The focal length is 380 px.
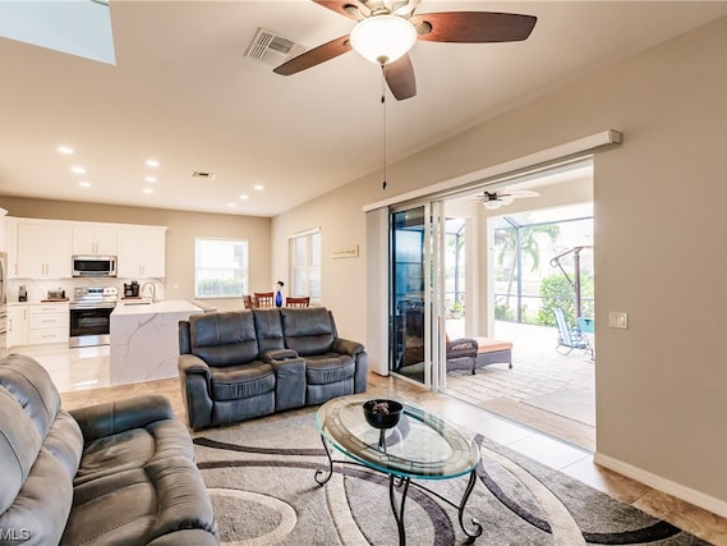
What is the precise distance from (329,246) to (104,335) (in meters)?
4.59

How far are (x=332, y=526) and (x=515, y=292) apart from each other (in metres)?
8.34

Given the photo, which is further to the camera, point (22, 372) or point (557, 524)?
point (557, 524)

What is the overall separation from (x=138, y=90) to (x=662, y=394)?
4349mm

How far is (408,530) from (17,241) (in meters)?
8.17

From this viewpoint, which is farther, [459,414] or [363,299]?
[363,299]

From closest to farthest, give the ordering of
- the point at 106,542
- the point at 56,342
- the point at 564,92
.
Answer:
the point at 106,542 → the point at 564,92 → the point at 56,342

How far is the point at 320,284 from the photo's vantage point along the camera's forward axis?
7.00m

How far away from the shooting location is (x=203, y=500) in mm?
1444

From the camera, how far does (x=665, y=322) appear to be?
8.00 ft

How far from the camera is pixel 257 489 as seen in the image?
2.33 metres

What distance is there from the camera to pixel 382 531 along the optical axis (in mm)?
1962

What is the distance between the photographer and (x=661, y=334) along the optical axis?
8.05 ft

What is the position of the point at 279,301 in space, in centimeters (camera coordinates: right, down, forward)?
(-132, 44, 585)

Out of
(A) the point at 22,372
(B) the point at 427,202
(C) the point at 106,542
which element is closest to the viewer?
(C) the point at 106,542

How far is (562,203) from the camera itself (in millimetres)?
6073

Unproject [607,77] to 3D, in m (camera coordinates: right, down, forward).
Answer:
(1.72, -1.38, 2.71)

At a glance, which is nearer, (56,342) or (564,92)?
(564,92)

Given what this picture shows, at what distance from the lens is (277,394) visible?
350 centimetres

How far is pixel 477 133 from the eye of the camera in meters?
3.70

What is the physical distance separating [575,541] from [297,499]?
1.49m

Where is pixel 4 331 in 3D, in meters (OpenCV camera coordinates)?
(-5.00, 0.82, 5.12)

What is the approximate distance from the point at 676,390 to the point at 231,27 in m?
3.51
